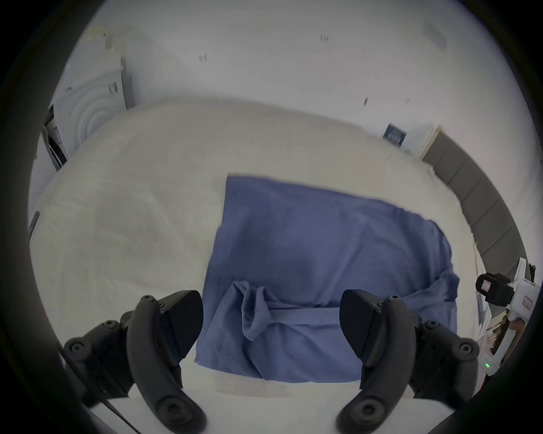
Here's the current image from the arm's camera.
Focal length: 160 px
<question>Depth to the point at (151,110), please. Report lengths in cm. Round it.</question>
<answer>53 cm.</answer>
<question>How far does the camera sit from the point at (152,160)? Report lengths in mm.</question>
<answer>297 mm.</answer>
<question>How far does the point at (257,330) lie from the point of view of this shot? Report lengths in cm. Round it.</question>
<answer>15 cm.</answer>
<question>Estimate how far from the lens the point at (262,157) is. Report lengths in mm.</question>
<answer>351 mm.</answer>
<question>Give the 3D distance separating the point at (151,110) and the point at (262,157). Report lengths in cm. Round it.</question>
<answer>72 cm.</answer>
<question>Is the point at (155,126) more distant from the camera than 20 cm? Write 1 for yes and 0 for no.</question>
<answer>1</answer>
